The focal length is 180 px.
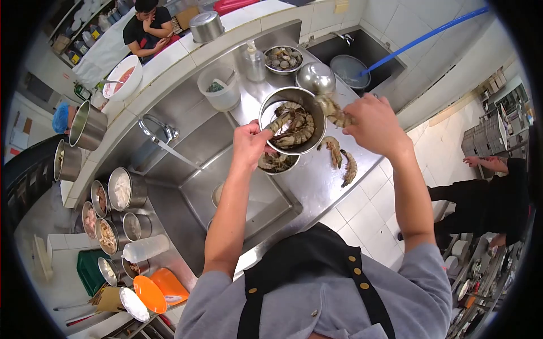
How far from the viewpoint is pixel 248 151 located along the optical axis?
1.068 ft

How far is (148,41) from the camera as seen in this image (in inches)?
36.40

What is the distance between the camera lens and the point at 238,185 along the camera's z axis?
0.33 metres

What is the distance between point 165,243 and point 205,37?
0.77 meters

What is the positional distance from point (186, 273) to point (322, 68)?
961mm

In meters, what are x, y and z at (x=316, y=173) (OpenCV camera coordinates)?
(0.156, 0.029, 0.616)

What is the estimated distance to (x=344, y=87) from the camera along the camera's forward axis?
67.8 centimetres

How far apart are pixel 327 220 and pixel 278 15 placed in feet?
4.58

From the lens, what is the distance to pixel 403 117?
90.7 centimetres

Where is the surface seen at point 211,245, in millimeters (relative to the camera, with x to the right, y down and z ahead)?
(-130, 172, 331)

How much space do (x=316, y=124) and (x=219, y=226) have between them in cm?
34.5

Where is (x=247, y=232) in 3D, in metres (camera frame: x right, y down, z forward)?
(-0.139, 0.366, 0.895)

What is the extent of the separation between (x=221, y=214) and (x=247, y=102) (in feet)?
1.68

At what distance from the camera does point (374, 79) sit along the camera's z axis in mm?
938

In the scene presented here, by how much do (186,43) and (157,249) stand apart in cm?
75.8

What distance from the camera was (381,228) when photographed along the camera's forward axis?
53.94 inches

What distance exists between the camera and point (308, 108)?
45.9 cm

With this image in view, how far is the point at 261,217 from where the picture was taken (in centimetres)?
91.6

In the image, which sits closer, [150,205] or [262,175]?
[150,205]

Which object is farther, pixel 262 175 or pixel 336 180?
pixel 262 175
